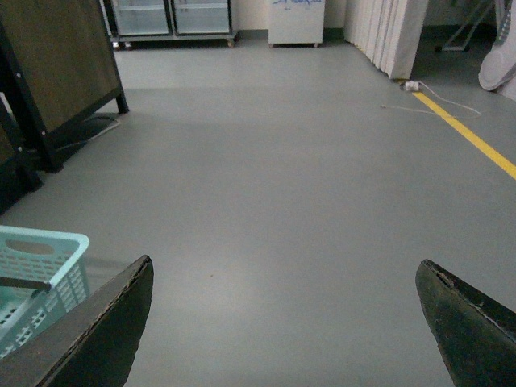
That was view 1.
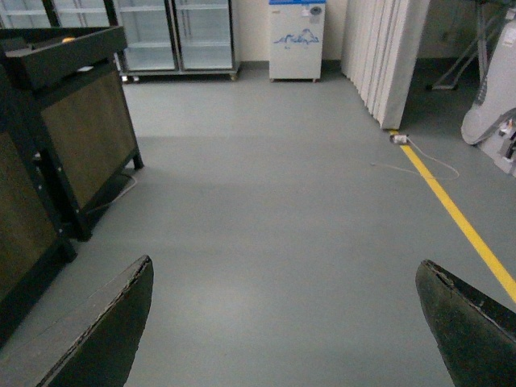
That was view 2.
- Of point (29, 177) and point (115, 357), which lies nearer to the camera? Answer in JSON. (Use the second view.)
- {"result": "point (115, 357)"}
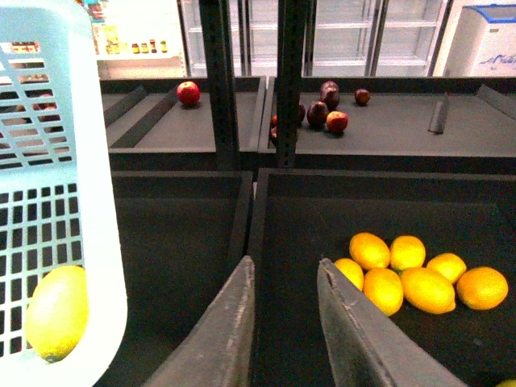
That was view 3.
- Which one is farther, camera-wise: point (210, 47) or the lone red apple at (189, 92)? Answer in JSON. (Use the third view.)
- {"result": "lone red apple at (189, 92)"}
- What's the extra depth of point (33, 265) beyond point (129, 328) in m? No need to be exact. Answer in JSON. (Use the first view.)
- {"result_m": 0.59}
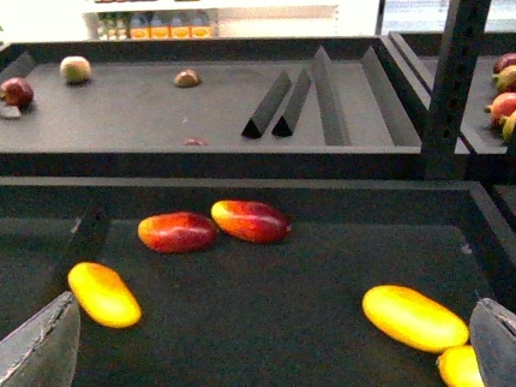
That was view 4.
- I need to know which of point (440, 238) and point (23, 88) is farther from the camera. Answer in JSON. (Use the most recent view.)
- {"result": "point (23, 88)"}
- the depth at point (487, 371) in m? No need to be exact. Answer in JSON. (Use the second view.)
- {"result_m": 0.07}
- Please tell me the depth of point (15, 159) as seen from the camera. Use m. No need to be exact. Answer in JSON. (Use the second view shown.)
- {"result_m": 0.96}
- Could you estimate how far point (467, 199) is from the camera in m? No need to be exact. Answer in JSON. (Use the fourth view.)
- {"result_m": 0.79}
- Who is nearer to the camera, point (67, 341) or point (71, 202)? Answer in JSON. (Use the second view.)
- {"result": "point (67, 341)"}
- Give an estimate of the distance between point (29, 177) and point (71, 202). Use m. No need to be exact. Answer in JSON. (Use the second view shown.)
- {"result_m": 0.20}
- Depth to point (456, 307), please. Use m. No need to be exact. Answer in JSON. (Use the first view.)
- {"result_m": 0.08}
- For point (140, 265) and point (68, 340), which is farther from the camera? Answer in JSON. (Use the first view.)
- {"result": "point (140, 265)"}
